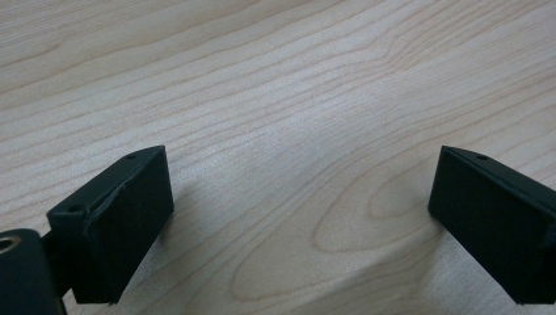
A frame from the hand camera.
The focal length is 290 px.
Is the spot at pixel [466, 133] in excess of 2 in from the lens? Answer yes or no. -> yes
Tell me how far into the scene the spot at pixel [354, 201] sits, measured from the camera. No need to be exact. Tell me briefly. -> Along the camera's viewing axis, the spot at pixel [354, 201] is 0.11 m out.
